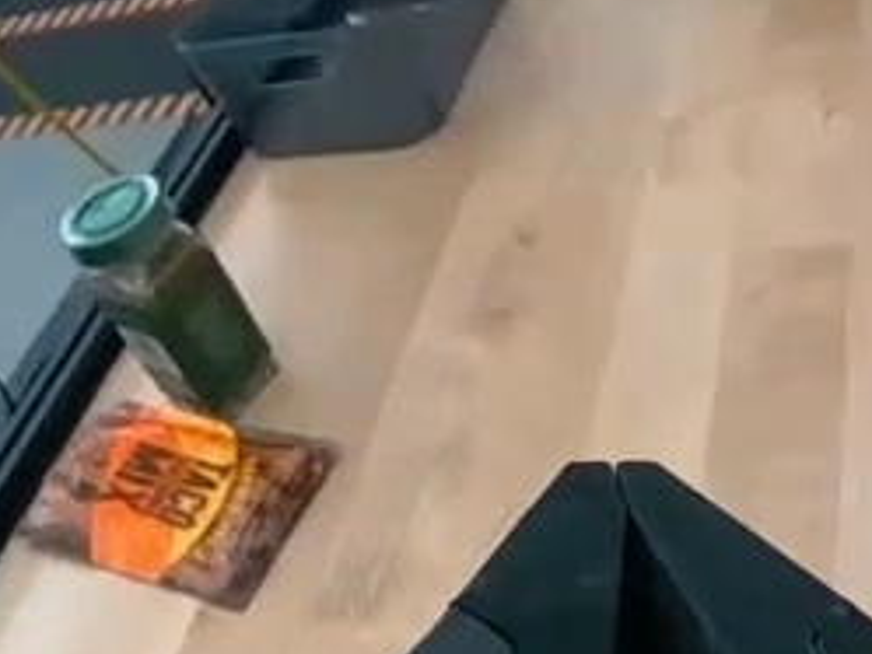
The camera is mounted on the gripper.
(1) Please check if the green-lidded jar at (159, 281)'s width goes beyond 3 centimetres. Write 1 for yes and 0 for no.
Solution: 1
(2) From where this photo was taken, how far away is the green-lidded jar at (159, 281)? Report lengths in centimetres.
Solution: Around 46.1 centimetres.
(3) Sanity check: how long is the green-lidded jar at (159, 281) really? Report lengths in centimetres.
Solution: Looks like 11.5 centimetres.
